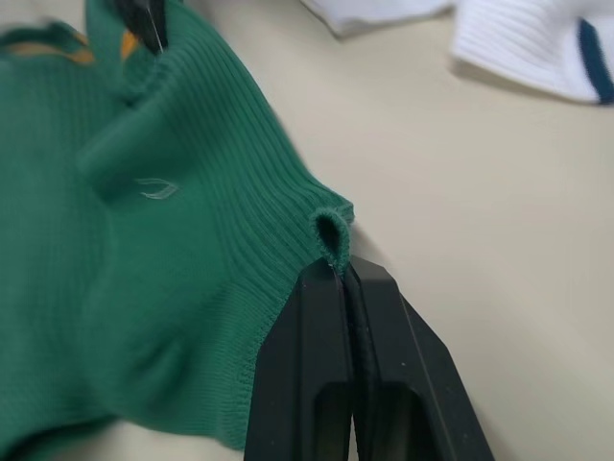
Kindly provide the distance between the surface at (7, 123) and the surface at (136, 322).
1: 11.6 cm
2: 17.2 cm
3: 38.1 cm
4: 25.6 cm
1: 11.6 cm
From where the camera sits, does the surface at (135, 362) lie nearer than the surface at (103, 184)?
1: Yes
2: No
1: Yes
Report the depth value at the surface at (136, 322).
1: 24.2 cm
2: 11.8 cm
2: 11.8 cm
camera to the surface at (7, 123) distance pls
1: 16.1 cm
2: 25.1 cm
1: 16.1 cm
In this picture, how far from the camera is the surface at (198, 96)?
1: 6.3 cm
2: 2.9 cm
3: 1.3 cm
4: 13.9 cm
4: 13.9 cm
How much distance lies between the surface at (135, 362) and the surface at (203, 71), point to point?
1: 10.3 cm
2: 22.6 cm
1: 10.3 cm
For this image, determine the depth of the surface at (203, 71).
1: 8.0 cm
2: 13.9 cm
2: 13.9 cm
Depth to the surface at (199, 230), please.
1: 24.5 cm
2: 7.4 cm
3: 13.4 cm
3: 13.4 cm
